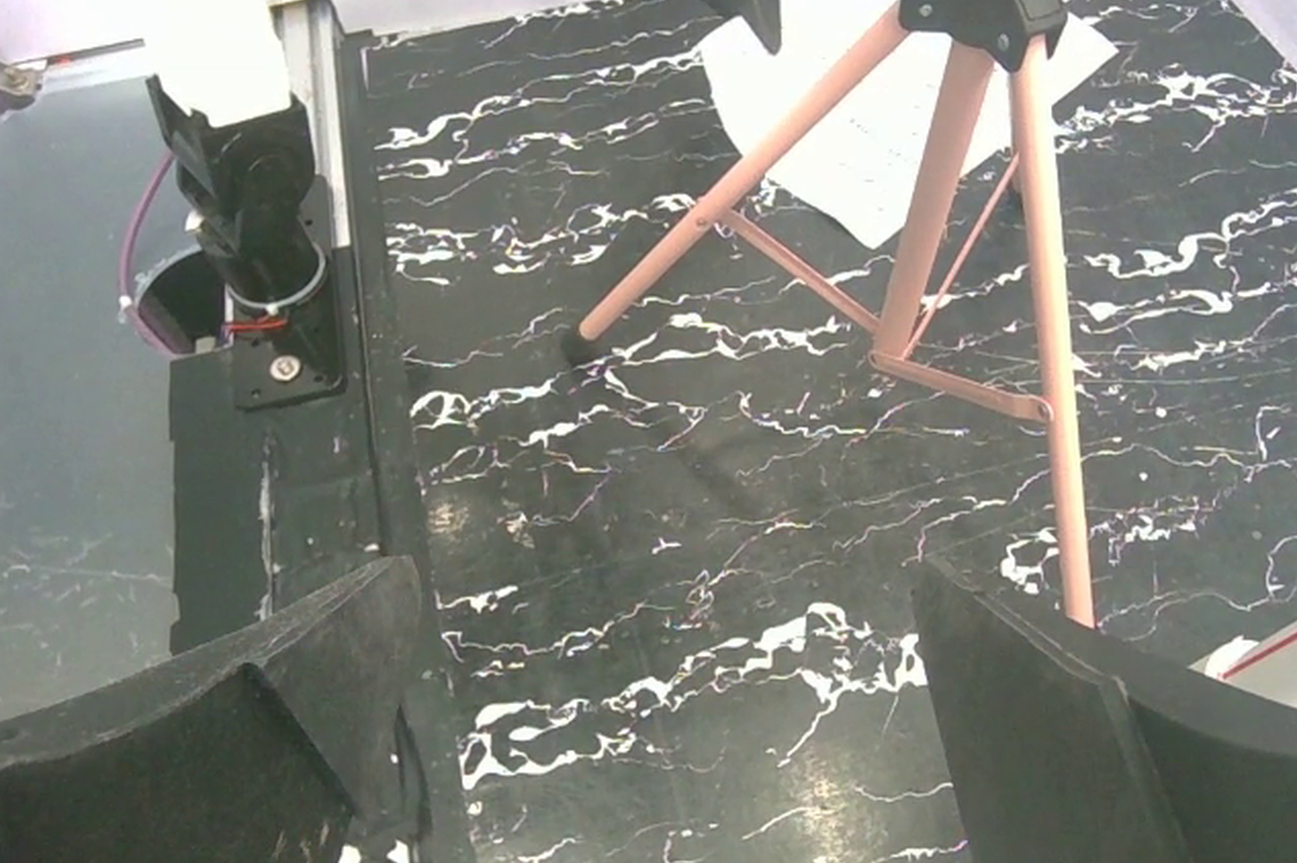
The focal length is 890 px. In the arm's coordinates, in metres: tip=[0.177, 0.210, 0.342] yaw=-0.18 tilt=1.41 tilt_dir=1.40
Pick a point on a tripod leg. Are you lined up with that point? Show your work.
Tripod leg: at (1034, 115)
Where the gripper would land if it went straight down: (682, 844)
Error right in the image ≈ 0.134 m
Error up in the image ≈ 0.213 m
Image right, in the arm's axes = (cos(yaw), sin(yaw)) = (cos(-0.18), sin(-0.18)) = (0.984, -0.179)
Image up, in the arm's axes = (-sin(yaw), cos(yaw)) = (0.179, 0.984)
Move = error right × image right + error up × image up = 0.134 × (0.984, -0.179) + 0.213 × (0.179, 0.984) = (0.170, 0.186) m
Target = tip + move = (0.177, 0.210) + (0.170, 0.186) = (0.347, 0.396) m
Distance to move = √(0.170² + 0.186²) = 0.252 m
Lined up (within 0.02 m)? 0.252 ≥ 0.02, so no
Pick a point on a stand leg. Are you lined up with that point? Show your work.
Stand leg: at (882, 37)
Where the gripper would land if it went straight down: (682, 844)
Error right in the image ≈ 0.083 m
Error up in the image ≈ 0.255 m
Image right, in the arm's axes = (cos(yaw), sin(yaw)) = (cos(-0.18), sin(-0.18)) = (0.984, -0.179)
Image up, in the arm's axes = (-sin(yaw), cos(yaw)) = (0.179, 0.984)
Move = error right × image right + error up × image up = 0.083 × (0.984, -0.179) + 0.255 × (0.179, 0.984) = (0.127, 0.236) m
Target = tip + move = (0.177, 0.210) + (0.127, 0.236) = (0.304, 0.446) m
Distance to move = √(0.127² + 0.236²) = 0.268 m
Lined up (within 0.02 m)? 0.268 ≥ 0.02, so no
